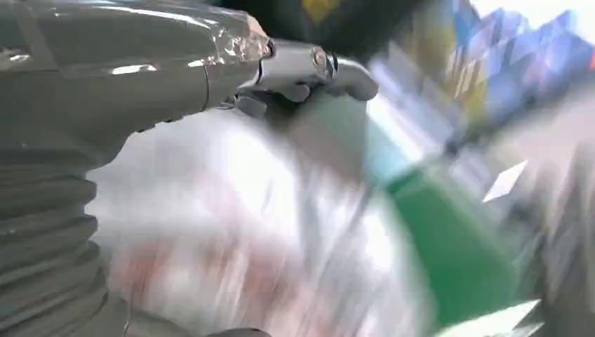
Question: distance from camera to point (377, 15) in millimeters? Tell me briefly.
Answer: The camera is 235 mm from point (377, 15).

